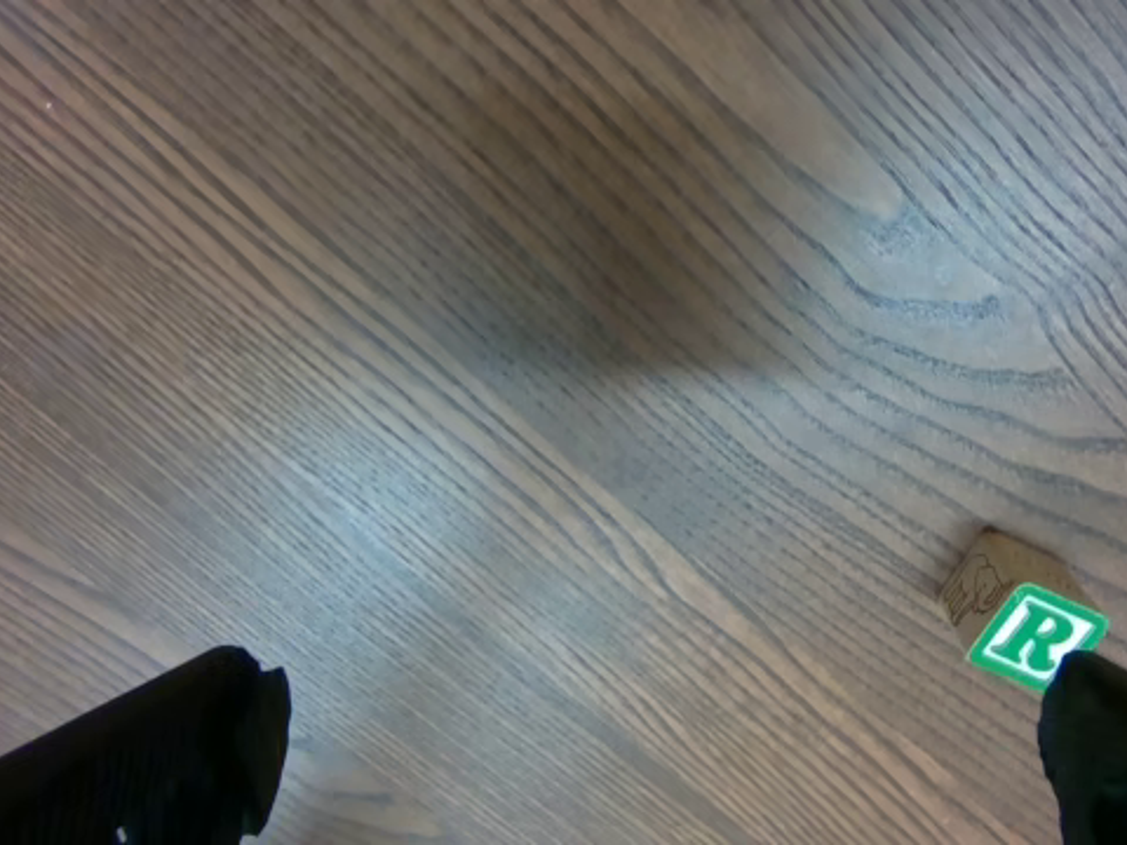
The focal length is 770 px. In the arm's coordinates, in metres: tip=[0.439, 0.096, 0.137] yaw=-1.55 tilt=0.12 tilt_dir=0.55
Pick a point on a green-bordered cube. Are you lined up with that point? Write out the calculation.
Green-bordered cube: at (1022, 613)
Spot straight below the gripper: (665, 372)
Offset right in the picture ≈ 0.103 m
Offset up in the picture ≈ -0.059 m
Picture right, in the arm's axes = (cos(yaw), sin(yaw)) = (cos(-1.55), sin(-1.55)) = (0.021, -1.000)
Picture up, in the arm's axes = (-sin(yaw), cos(yaw)) = (1.000, 0.021)
Move = offset right · picture right + offset up · picture up = 0.103 · (0.021, -1.000) + (-0.059) · (1.000, 0.021) = (-0.057, -0.104) m
Goal = tip + move = (0.439, 0.096) + (-0.057, -0.104) = (0.382, -0.008) m
Distance to move = √((-0.057)² + (-0.104)²) = 0.119 m
Lined up (within 0.02 m)? 0.119 ≥ 0.02, so no
